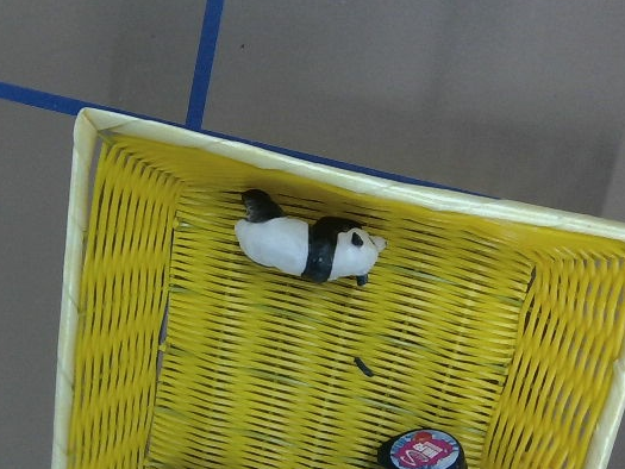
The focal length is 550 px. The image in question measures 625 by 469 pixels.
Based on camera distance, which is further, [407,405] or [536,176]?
[407,405]

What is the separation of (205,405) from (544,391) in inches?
8.16

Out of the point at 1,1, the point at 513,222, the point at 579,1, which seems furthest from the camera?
the point at 1,1

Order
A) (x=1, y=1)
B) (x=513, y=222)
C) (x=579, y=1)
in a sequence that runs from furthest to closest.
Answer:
(x=1, y=1) → (x=579, y=1) → (x=513, y=222)

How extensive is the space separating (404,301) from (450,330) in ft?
0.108

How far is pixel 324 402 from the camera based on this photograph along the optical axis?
1.162 feet

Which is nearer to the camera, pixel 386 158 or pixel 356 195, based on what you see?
pixel 356 195

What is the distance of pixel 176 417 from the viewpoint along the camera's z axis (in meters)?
0.363

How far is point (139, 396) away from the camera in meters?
0.350

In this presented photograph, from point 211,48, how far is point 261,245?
123 mm

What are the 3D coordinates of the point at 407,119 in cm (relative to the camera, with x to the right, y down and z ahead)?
(5.5, -6.6, 32.2)

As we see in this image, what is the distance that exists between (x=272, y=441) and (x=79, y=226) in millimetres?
188

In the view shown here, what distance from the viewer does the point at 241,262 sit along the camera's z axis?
34.1cm

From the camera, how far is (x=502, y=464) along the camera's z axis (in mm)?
338

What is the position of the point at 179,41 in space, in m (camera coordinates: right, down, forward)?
(-0.079, -0.114, 0.322)

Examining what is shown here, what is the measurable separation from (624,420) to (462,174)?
18.8 cm

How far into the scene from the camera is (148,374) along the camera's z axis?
0.353 meters

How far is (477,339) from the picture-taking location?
0.334 m

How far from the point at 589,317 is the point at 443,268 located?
0.081 metres

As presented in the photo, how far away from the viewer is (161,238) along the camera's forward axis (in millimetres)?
331

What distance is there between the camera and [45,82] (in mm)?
333

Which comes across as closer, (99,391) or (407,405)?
(99,391)

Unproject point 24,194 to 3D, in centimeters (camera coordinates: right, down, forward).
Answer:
(-18.7, -2.6, 34.9)
